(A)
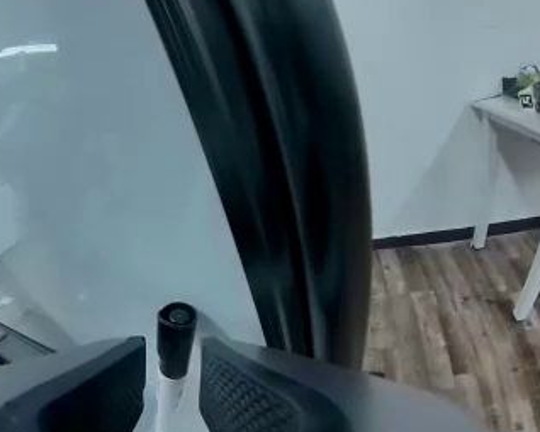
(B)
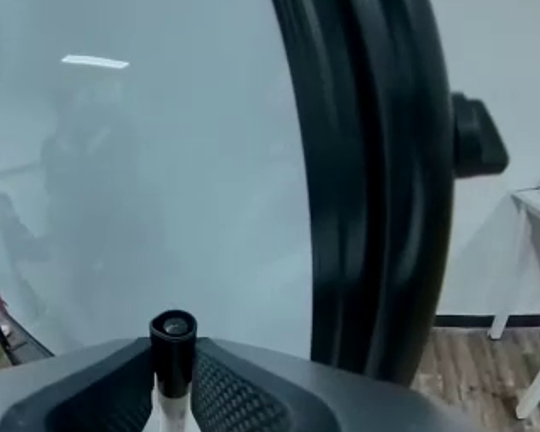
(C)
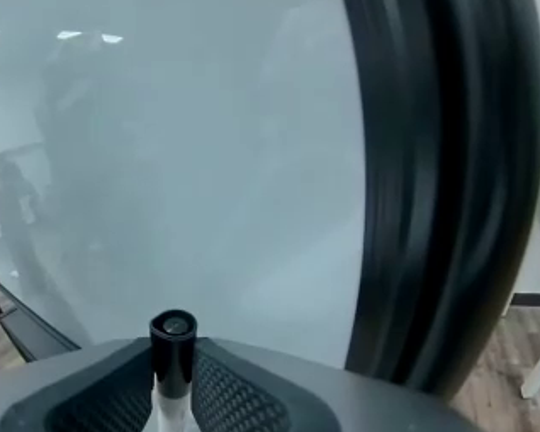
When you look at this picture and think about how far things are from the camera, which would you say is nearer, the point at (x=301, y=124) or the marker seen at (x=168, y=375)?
the point at (x=301, y=124)

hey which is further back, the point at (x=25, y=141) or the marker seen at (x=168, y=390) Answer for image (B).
the point at (x=25, y=141)

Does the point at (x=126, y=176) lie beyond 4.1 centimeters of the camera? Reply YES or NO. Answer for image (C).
YES

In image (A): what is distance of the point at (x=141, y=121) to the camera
approximately 6.9 centimeters

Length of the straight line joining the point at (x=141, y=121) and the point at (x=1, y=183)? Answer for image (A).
approximately 11.7 centimeters

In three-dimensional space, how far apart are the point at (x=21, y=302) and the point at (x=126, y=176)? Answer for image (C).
approximately 42.3 centimeters

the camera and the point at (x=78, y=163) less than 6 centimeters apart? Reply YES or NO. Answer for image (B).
NO

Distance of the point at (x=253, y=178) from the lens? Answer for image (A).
approximately 7.2 centimeters

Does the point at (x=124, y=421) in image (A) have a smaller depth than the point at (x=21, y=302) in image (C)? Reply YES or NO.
YES

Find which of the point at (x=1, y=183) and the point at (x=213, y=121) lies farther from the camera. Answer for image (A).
the point at (x=1, y=183)

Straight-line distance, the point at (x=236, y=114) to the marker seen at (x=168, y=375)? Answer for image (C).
approximately 10.5 centimeters

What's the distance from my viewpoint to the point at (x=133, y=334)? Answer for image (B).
approximately 15.3 centimeters

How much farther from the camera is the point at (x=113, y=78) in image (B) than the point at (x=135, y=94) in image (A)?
2.8 centimeters

